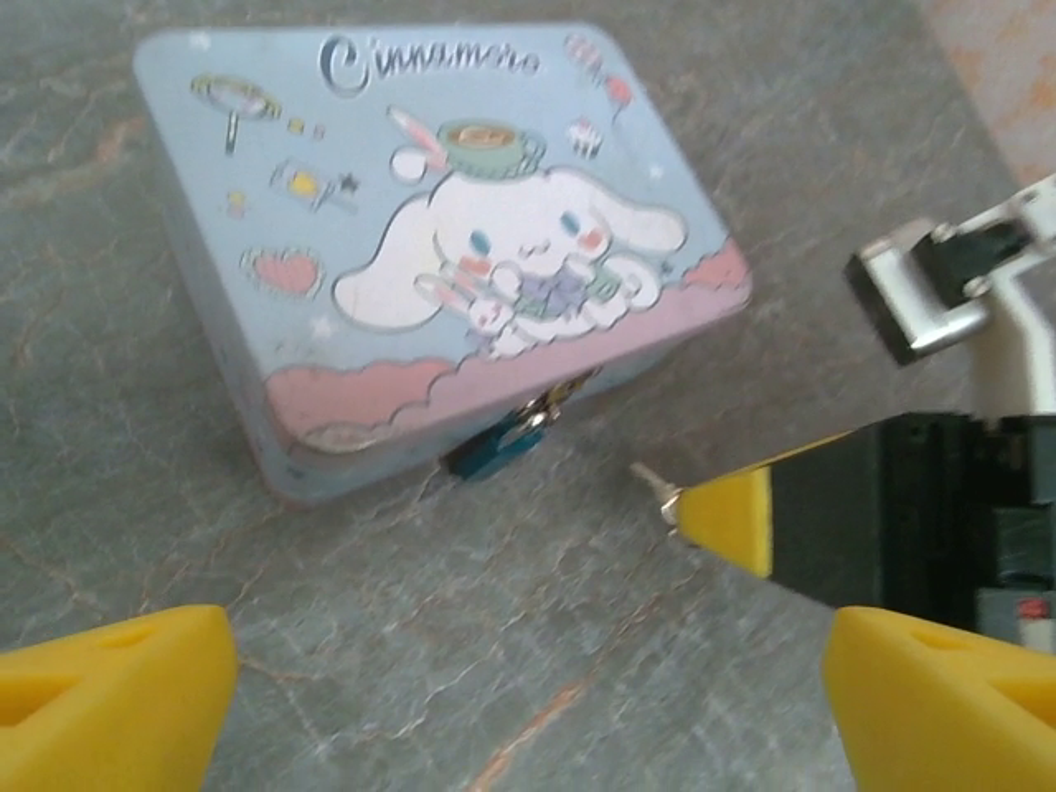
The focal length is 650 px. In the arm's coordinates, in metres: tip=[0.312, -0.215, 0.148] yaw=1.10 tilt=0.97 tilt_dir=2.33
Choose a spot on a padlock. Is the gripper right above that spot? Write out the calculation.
Padlock: at (500, 443)
Going straight down, the gripper lands at: (347, 670)
Error right in the picture ≈ 0.037 m
Error up in the picture ≈ 0.070 m
Picture right, in the arm's axes = (cos(yaw), sin(yaw)) = (cos(1.10), sin(1.10)) = (0.454, 0.891)
Picture up, in the arm's axes = (-sin(yaw), cos(yaw)) = (-0.891, 0.454)
Move = error right × picture right + error up × picture up = 0.037 × (0.454, 0.891) + 0.070 × (-0.891, 0.454) = (-0.046, 0.065) m
Goal = tip + move = (0.312, -0.215) + (-0.046, 0.065) = (0.266, -0.150) m
Length of the move = √((-0.046)² + 0.065²) = 0.080 m
Lined up (within 0.02 m)? 0.080 ≥ 0.02, so no
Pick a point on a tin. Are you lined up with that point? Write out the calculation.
Tin: at (446, 248)
Going straight down, the gripper lands at: (347, 670)
Error right in the picture ≈ 0.001 m
Error up in the picture ≈ 0.109 m
Picture right, in the arm's axes = (cos(yaw), sin(yaw)) = (cos(1.10), sin(1.10)) = (0.454, 0.891)
Picture up, in the arm's axes = (-sin(yaw), cos(yaw)) = (-0.891, 0.454)
Move = error right × picture right + error up × picture up = 0.001 × (0.454, 0.891) + 0.109 × (-0.891, 0.454) = (-0.097, 0.050) m
Goal = tip + move = (0.312, -0.215) + (-0.097, 0.050) = (0.215, -0.165) m
Length of the move = √((-0.097)² + 0.050²) = 0.109 m
Lined up (within 0.02 m)? 0.109 ≥ 0.02, so no
